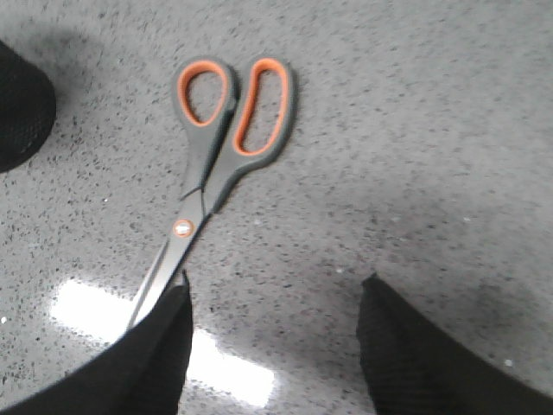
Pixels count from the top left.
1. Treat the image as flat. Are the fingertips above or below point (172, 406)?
above
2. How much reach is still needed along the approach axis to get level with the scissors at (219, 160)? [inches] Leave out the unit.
5.6
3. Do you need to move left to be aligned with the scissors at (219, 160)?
yes
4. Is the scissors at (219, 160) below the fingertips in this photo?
no
